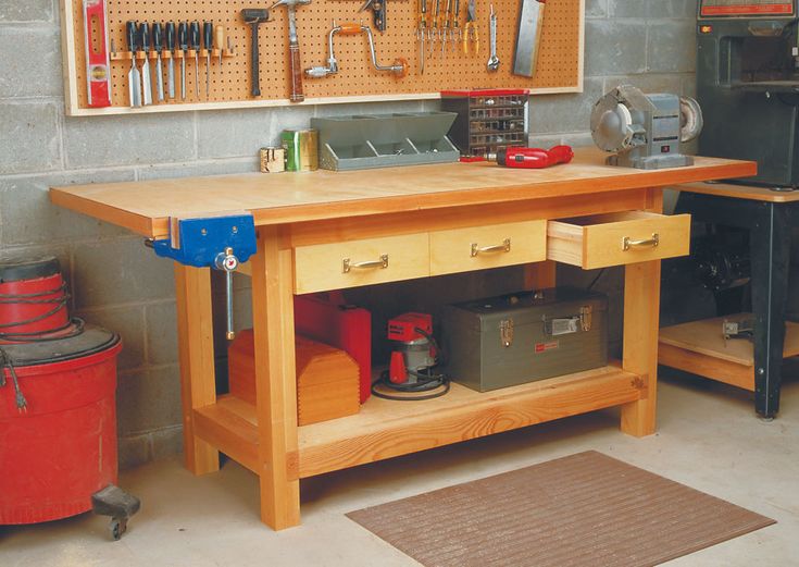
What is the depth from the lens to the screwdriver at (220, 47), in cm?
330.7
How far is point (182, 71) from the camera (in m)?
3.25
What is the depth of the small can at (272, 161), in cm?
344.3
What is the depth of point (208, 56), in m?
3.29
